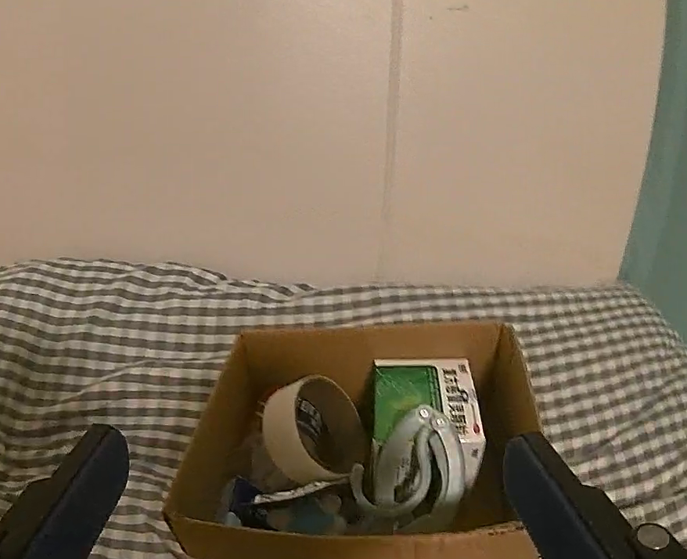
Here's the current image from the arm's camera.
<question>how far away is the pale grey plastic hook at (421, 459) from the open cardboard box at (358, 553)
Reply in plain English.</question>
<answer>Straight line: 8.7 centimetres.</answer>
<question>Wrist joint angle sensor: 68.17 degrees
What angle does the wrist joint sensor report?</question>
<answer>68.17 degrees</answer>
<question>which one is more distant the point at (217, 329) or the pale grey plastic hook at (421, 459)
Reply in plain English.</question>
<answer>The point at (217, 329), it's more distant.</answer>
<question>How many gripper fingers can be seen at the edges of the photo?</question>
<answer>There are two gripper fingers, one on each side.</answer>
<question>What's the additional depth of the point at (337, 254) compared with the open cardboard box at (358, 553)? Reply in plain English.</question>
<answer>The point at (337, 254) sits 32.8 centimetres further back.</answer>
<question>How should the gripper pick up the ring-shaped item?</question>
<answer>Put one finger inside the ring and one outside, then pinch its wall gently and lift straight up.</answer>
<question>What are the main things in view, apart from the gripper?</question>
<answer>Cardboard box, tape roll, green and white carton, grey hook-shaped object, checked cloth</answer>
